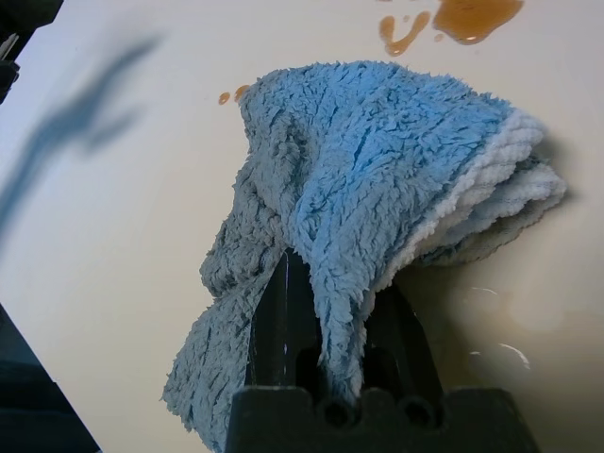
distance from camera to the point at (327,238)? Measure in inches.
3.5

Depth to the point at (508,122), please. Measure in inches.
3.6

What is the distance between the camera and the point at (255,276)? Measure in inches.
4.8

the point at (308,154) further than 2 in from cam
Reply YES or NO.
YES

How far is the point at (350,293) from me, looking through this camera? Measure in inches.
3.1

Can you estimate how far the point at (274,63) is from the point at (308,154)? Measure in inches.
4.1

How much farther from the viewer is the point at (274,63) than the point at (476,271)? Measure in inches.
3.3

